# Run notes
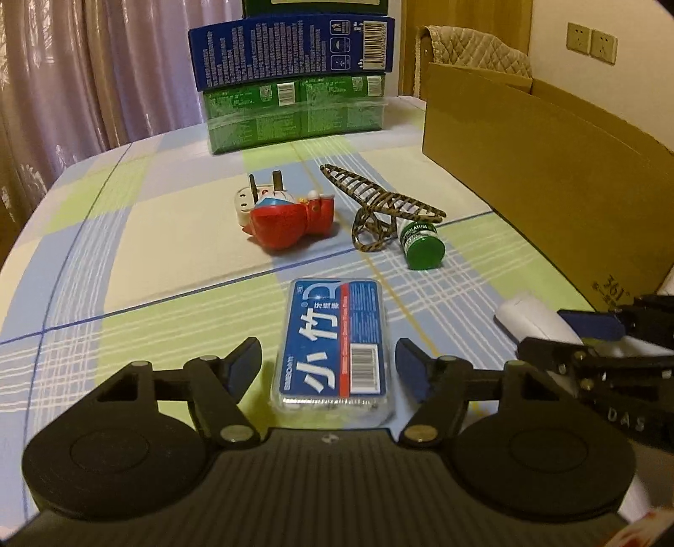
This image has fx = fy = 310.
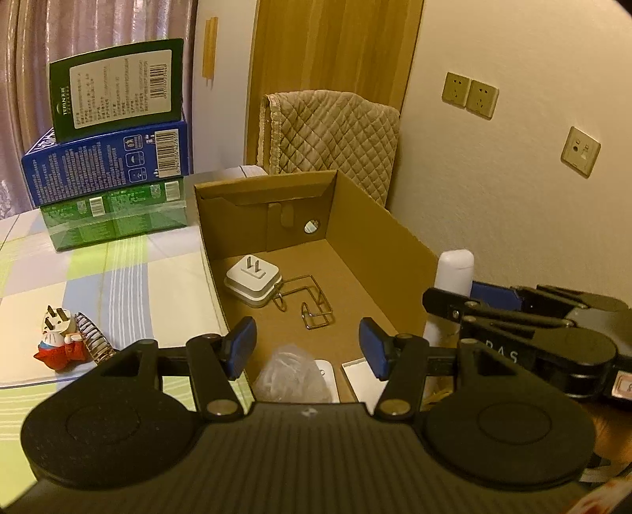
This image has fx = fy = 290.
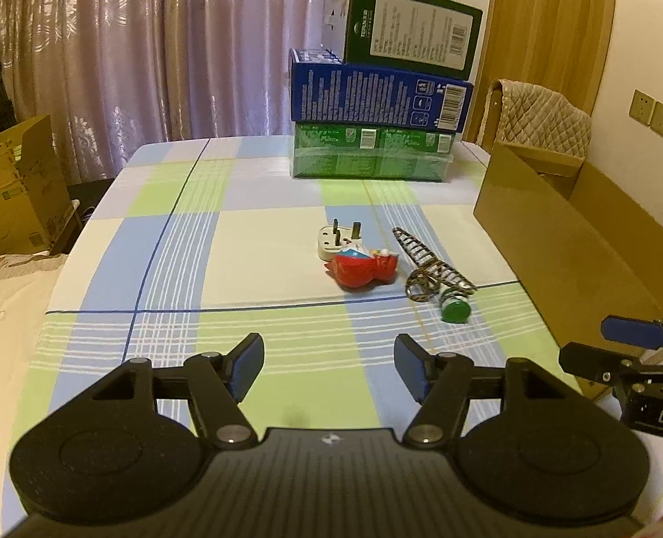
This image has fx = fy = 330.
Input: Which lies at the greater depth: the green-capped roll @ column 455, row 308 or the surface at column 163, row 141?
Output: Farther: the surface at column 163, row 141
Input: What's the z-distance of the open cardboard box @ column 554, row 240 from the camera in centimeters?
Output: Depth: 30.1 cm.
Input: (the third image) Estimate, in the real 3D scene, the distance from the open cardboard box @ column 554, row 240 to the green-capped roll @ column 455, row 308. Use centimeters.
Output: Estimated: 14.1 cm.
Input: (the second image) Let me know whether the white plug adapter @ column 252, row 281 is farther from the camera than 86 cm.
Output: Nope.
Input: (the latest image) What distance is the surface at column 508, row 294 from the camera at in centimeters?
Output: I'd say 35.6 cm.
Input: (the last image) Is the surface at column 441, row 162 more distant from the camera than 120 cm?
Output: Nope.
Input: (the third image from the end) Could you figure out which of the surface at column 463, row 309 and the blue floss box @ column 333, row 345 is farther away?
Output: Probably the surface at column 463, row 309.
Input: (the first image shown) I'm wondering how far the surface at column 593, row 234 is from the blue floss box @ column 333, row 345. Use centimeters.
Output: 21.6 cm
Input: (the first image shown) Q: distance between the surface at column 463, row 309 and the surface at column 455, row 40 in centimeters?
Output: Around 67.4 cm.
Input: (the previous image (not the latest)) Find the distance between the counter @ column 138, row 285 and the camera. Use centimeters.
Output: 36.9 cm from the camera.
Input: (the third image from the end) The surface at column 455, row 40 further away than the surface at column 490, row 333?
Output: Yep.
